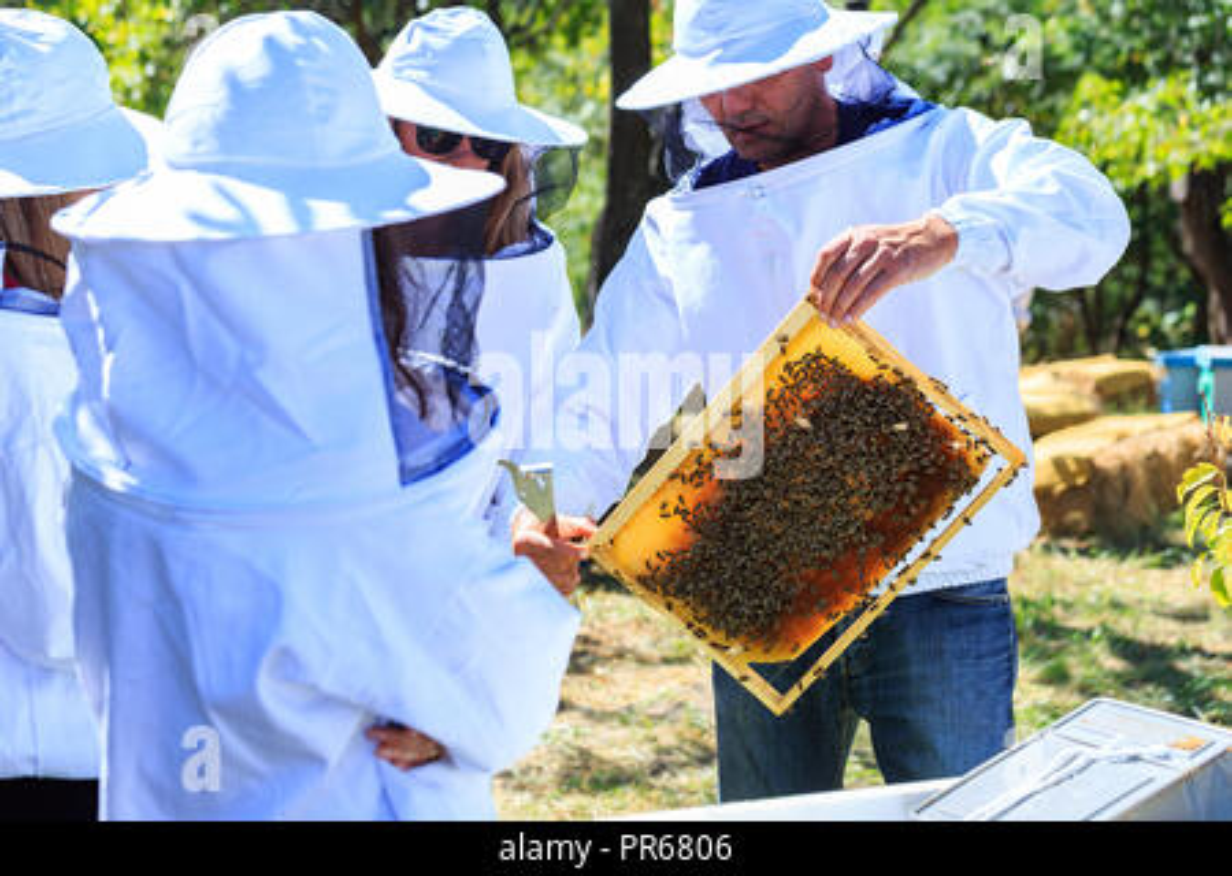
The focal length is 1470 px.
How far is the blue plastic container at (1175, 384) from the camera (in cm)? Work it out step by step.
Edge pixels: (1178, 349), (1178, 412)
Real size ≈ 36.5 cm
Size in pixels = 412 − 349 = 63 px
Distance = focal length × real size / size in pixels = 1470 × 36.5 / 63 = 851.7 cm
